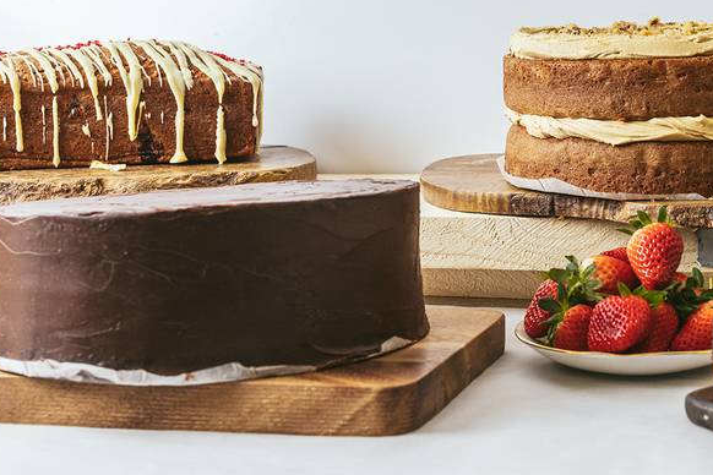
need width of the red strawberry located at 654,249
Give it in cm. Number only.
Answer: 3.1
